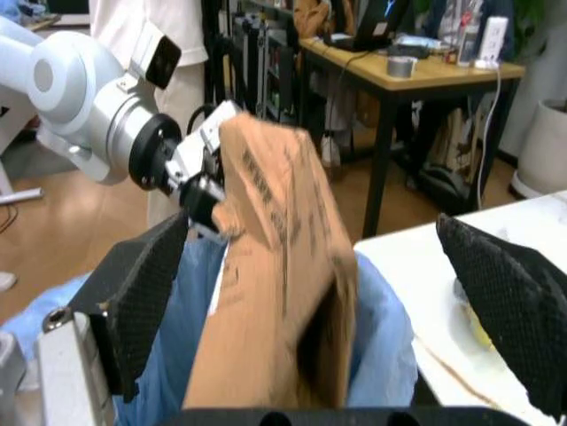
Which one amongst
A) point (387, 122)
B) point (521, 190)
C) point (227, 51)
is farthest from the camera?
point (521, 190)

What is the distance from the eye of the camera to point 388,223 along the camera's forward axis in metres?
1.845

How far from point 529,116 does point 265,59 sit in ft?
7.401

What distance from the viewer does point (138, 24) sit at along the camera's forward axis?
0.645m

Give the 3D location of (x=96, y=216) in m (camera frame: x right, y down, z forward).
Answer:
(-1.162, 0.007, 1.785)

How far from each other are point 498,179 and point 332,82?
1.448 meters

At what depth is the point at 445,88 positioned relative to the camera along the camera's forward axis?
4.086 ft

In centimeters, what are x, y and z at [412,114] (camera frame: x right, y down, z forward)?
(96.0, -55.2, 210.0)

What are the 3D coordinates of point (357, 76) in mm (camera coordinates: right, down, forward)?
(362, -496, 1370)

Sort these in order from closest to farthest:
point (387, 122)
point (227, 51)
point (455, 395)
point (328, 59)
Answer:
point (455, 395)
point (227, 51)
point (387, 122)
point (328, 59)

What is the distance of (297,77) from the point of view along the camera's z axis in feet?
6.892

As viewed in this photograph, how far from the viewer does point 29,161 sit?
2269 mm

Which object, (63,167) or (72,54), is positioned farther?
(63,167)

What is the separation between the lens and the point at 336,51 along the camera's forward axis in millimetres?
1622

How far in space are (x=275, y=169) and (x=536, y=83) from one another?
290.1cm

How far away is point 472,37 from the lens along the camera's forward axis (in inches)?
51.08

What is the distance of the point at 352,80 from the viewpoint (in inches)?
55.49

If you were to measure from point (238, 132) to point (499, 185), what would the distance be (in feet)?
8.431

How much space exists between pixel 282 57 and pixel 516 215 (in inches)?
72.91

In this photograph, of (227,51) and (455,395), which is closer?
(455,395)

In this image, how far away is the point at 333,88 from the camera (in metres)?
1.957

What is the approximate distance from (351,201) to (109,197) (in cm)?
166.3

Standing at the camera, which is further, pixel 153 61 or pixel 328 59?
pixel 328 59
